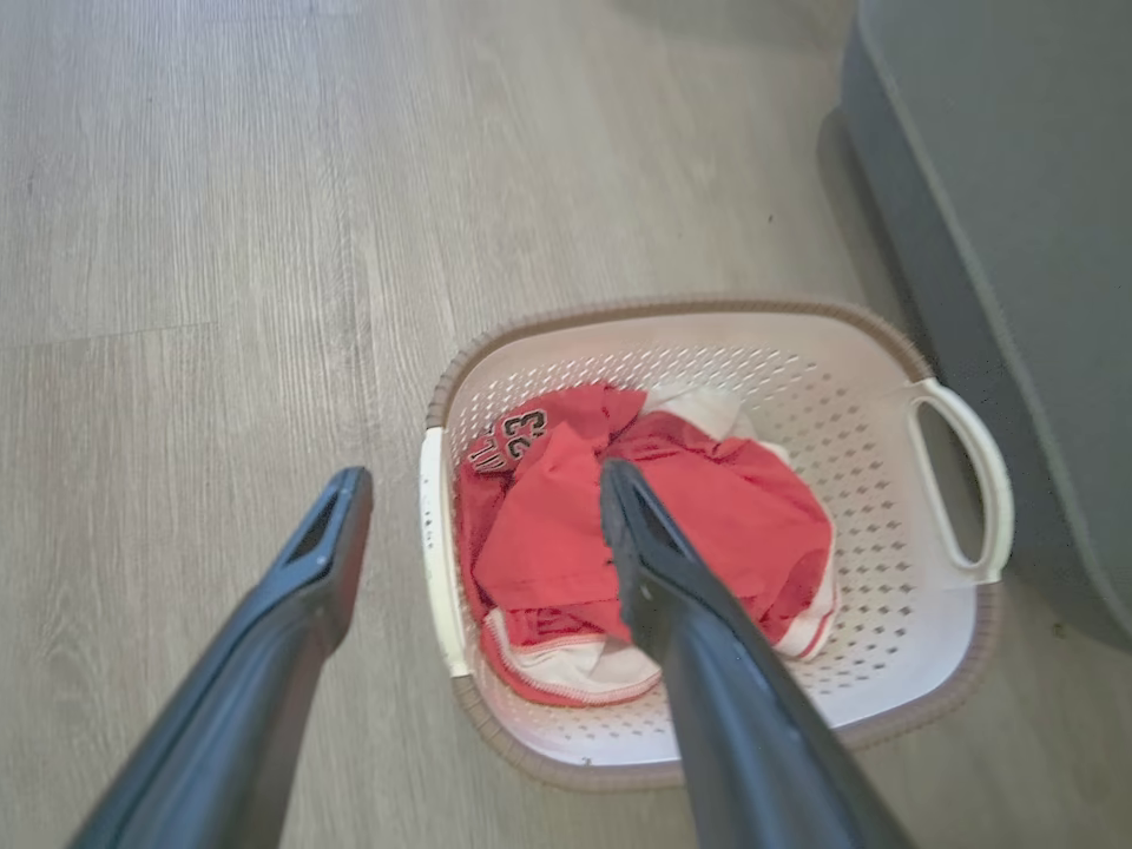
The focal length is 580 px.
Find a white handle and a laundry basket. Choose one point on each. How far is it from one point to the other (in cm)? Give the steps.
White handle: at (440, 564), depth ≈ 26.5 cm
Laundry basket: at (828, 375), depth ≈ 37.1 cm
Difference in the image plane ≈ 25.8 cm
Depth difference = 37.1 − 26.5 = 10.6 cm
Distance = √(difference in the image plane² + depth difference²) = √(25.8² + 10.6²) = 27.9 cm
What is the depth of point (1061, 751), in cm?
43.2
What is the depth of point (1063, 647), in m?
0.456
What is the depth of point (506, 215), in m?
0.525
